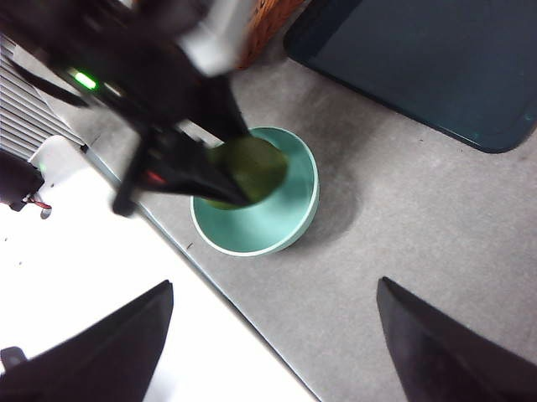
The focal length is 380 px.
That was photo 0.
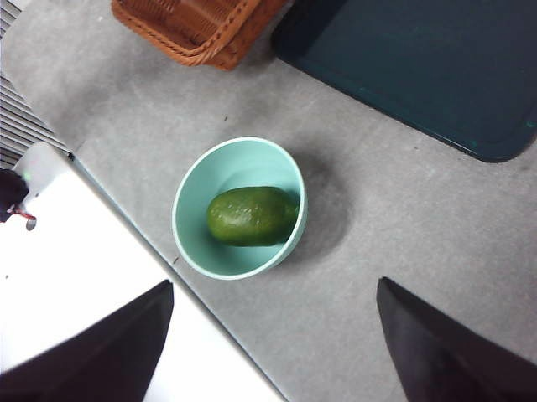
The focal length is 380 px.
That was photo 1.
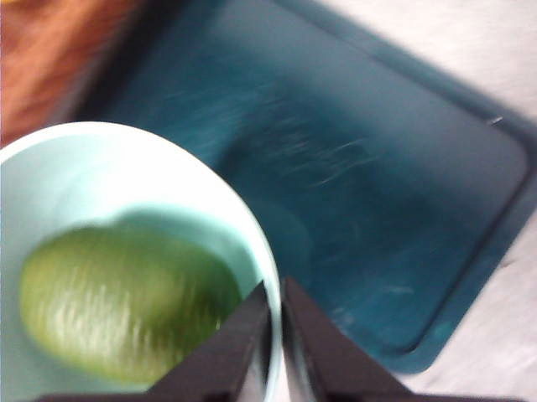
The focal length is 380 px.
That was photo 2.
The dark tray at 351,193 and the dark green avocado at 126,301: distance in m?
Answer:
0.146 meters
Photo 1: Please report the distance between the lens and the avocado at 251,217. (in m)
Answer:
The avocado at 251,217 sits about 0.303 meters away.
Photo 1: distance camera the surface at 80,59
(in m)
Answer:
The camera is 0.535 meters from the surface at 80,59.
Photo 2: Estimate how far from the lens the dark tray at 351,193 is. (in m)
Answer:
Maybe 0.224 meters.
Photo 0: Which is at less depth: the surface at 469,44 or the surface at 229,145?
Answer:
Should be the surface at 229,145.
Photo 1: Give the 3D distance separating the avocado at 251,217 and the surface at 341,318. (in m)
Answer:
The distance is about 0.109 meters.
